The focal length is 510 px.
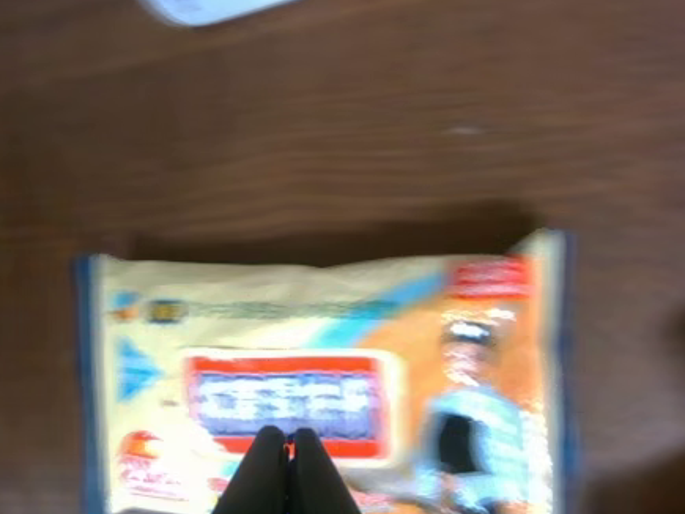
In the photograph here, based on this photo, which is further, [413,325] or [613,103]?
[613,103]

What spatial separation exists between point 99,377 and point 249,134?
5.53 inches

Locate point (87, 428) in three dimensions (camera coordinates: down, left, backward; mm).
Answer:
(95, 141, -268)

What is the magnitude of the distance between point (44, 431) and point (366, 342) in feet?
0.675

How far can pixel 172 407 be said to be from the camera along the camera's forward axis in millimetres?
223

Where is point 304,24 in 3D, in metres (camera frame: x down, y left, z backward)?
(-0.112, 0.019, -0.247)

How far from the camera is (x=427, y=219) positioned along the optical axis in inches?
9.16

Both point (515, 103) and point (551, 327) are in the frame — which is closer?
point (551, 327)

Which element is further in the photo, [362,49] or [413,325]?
[362,49]

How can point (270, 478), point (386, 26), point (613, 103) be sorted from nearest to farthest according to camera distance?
point (270, 478)
point (613, 103)
point (386, 26)

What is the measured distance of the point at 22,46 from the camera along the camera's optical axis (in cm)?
28.4

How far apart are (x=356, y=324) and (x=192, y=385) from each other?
0.080 m

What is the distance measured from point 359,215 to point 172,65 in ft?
0.423

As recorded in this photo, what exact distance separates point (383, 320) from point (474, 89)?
110mm

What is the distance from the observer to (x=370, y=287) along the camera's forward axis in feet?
0.673

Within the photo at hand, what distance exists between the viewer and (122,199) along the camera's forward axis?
26.7 cm

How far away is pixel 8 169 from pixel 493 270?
27.5cm

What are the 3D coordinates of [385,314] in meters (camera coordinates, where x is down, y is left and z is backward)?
(0.022, -0.016, -0.201)

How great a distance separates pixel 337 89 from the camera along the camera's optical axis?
24.3 centimetres

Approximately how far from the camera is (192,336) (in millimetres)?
224

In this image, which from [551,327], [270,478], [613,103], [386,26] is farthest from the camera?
[386,26]

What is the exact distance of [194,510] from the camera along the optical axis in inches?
9.05

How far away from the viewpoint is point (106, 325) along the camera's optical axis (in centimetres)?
23.8
